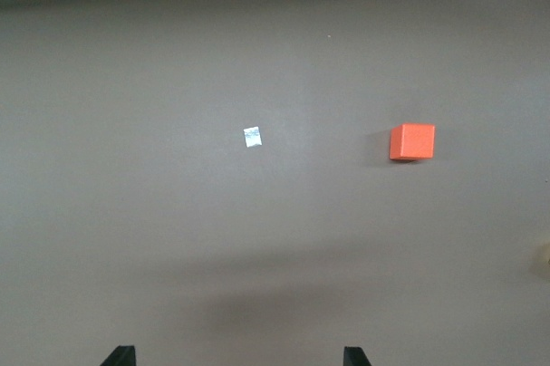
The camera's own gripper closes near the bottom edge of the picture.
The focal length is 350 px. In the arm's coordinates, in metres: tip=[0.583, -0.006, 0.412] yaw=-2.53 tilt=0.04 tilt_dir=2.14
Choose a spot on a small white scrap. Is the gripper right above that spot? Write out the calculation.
Small white scrap: at (251, 133)
Going straight down, the gripper lands at: (257, 227)
Gap right in the image ≈ -0.007 m
Gap up in the image ≈ 0.152 m
Image right, in the arm's axes = (cos(yaw), sin(yaw)) = (cos(-2.53), sin(-2.53)) = (-0.819, -0.574)
Image up, in the arm's axes = (-sin(yaw), cos(yaw)) = (0.574, -0.819)
Move = gap right × image right + gap up × image up = -0.007 × (-0.819, -0.574) + 0.152 × (0.574, -0.819) = (0.093, -0.120) m
Target = tip + move = (0.583, -0.006) + (0.093, -0.120) = (0.676, -0.126) m
Distance to move = √(0.093² + (-0.120)²) = 0.152 m
Lined up (within 0.02 m)? 0.152 ≥ 0.02, so no
